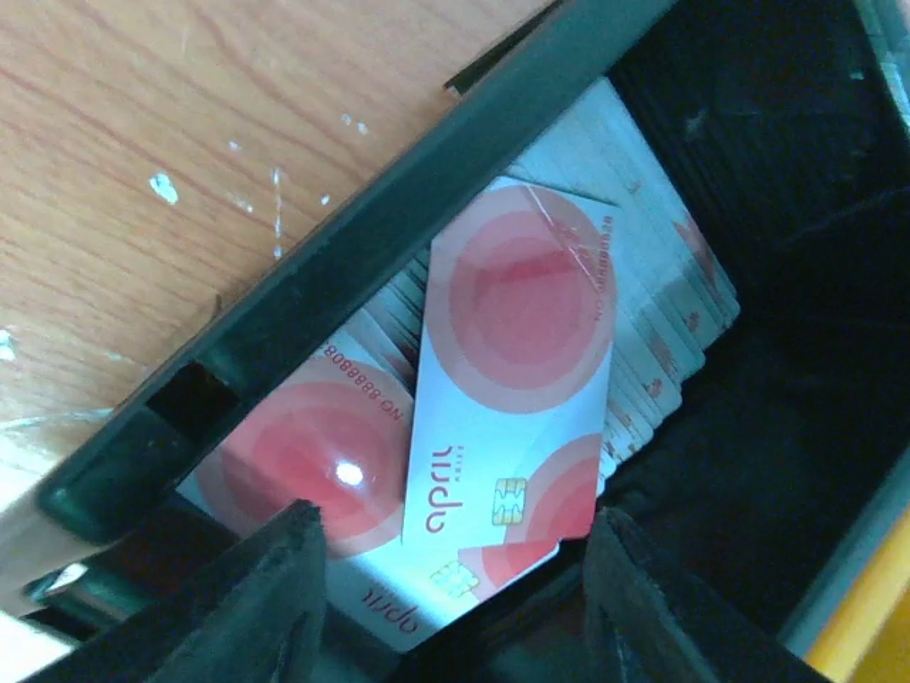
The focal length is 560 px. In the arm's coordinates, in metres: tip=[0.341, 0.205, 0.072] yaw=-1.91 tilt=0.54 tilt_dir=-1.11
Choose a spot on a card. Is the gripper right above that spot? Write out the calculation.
Card: at (519, 316)
Going straight down, the gripper lands at: (407, 469)
Error right in the image ≈ 0.028 m
Error up in the image ≈ 0.034 m
Image right, in the arm's axes = (cos(yaw), sin(yaw)) = (cos(-1.91), sin(-1.91)) = (-0.333, -0.943)
Image up, in the arm's axes = (-sin(yaw), cos(yaw)) = (0.943, -0.333)
Move = error right × image right + error up × image up = 0.028 × (-0.333, -0.943) + 0.034 × (0.943, -0.333) = (0.023, -0.038) m
New position = tip + move = (0.341, 0.205) + (0.023, -0.038) = (0.364, 0.167) m
Length of the move = √(0.023² + (-0.038)²) = 0.044 m
Lined up (within 0.02 m)? 0.044 ≥ 0.02, so no
